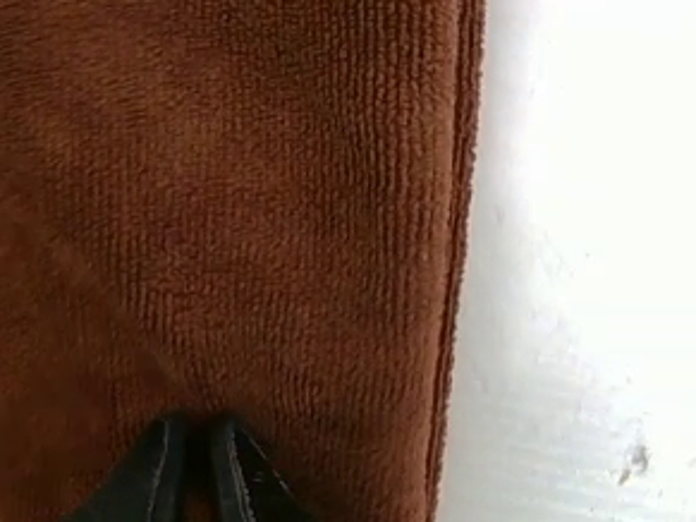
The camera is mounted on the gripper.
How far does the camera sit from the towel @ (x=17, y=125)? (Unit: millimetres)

It's about 128 mm away.

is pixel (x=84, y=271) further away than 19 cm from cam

No.

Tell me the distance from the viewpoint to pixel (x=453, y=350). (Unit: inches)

Looks like 5.8 in.

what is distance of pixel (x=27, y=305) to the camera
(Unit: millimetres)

It's 136 mm away.

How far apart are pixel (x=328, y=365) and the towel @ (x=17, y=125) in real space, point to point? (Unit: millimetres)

About 55 mm, straight-line.

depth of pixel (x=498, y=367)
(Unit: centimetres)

Looks like 14.8 cm.

